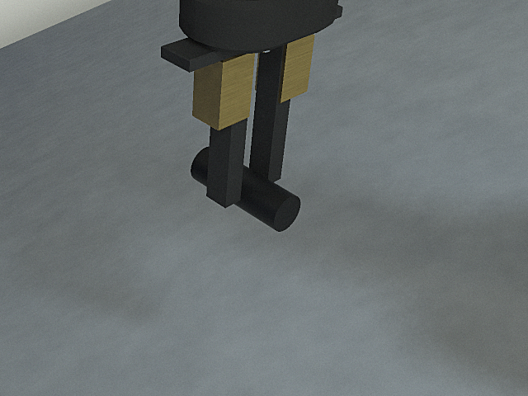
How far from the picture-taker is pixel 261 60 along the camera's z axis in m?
0.393

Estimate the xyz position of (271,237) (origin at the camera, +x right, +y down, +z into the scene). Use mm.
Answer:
(7, 39, 774)

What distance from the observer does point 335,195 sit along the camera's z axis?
799mm

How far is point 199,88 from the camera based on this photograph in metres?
0.366

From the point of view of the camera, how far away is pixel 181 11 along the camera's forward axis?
0.344 m

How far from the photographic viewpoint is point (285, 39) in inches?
13.63

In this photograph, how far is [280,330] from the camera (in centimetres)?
61.6

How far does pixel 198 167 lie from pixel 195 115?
0.058m

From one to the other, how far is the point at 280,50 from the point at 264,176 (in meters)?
0.075

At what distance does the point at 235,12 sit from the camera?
326 mm

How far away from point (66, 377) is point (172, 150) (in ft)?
1.811

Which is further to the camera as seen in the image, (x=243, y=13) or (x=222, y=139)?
(x=222, y=139)

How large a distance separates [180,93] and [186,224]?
0.668 meters

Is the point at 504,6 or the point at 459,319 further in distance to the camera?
the point at 504,6

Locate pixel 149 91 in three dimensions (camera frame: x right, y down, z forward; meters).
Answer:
(-0.244, -0.228, 1.656)

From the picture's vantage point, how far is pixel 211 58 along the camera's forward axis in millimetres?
340

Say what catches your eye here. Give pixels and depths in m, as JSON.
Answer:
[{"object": "cylinder", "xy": [256, 195], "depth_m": 0.406}]

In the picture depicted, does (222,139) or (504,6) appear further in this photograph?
(504,6)
